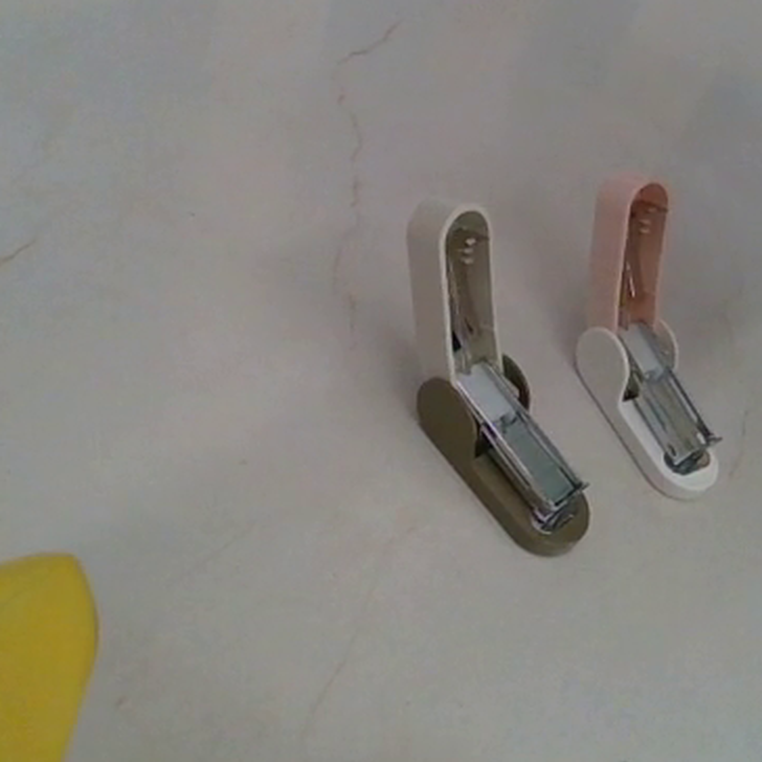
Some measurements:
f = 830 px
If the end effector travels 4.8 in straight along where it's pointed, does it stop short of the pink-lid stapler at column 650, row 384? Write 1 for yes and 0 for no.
1
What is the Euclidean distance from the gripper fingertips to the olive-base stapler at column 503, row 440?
about 6.3 in
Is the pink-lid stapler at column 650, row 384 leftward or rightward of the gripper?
right
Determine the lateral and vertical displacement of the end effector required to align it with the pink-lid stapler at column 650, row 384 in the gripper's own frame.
right 2.7 in; down 3.3 in
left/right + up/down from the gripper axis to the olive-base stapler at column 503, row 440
right 0.6 in; down 3.1 in
